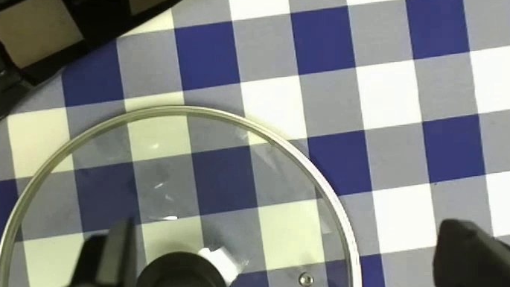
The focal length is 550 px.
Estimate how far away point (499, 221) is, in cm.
38.4
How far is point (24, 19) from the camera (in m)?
1.110
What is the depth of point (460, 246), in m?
0.144
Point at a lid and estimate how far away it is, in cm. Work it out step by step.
Location: (225, 194)
Endpoints: (27, 184), (359, 267)
Size in pixels = sqrt((359 - 27)^2 + (267 - 184)^2) = 342 px
True size ≈ 23.4 cm
Distance = focal length * true size / size in pixels = 550 * 23.4 / 342 = 37.6 cm
